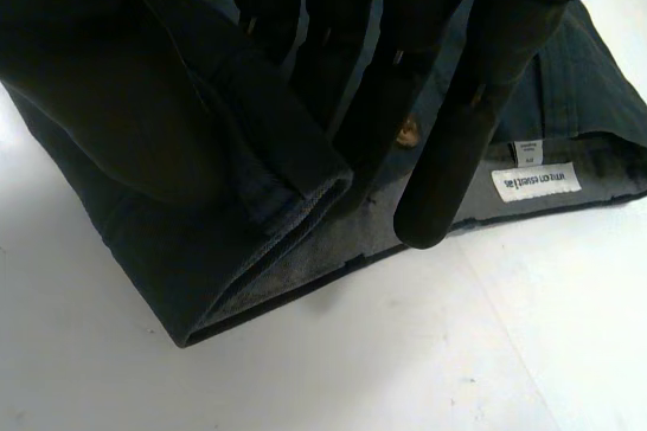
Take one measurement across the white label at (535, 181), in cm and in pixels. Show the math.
True size ≈ 1.5 cm
Opposite edges: (534, 167), (538, 196)
Apparent size = √((538 - 534)² + (196 - 167)²) = 29 px
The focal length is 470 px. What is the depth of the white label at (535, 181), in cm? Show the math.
Distance from the camera = focal length × true size / apparent size = 470 × 1.5 / 29 = 24.3 cm
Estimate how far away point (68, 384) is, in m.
0.145
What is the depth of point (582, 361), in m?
0.220
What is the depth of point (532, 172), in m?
0.240
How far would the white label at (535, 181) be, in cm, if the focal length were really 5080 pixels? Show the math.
Distance from the camera = focal length × true size / apparent size = 5080 × 1.5 / 29 = 262.8 cm
